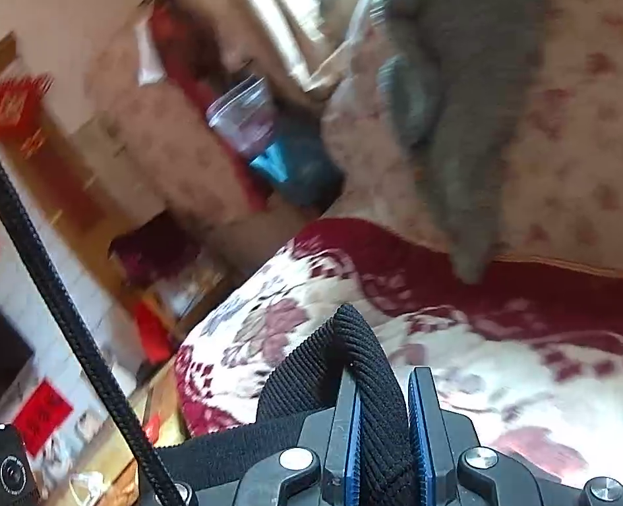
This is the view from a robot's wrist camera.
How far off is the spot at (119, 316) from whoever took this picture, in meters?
around 1.940 m
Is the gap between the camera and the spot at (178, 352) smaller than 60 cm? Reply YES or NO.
NO
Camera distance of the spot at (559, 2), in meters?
around 0.319 m
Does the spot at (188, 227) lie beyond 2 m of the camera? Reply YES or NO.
NO
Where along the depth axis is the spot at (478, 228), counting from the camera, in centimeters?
around 50.0 cm
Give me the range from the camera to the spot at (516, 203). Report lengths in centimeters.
around 45.6 cm
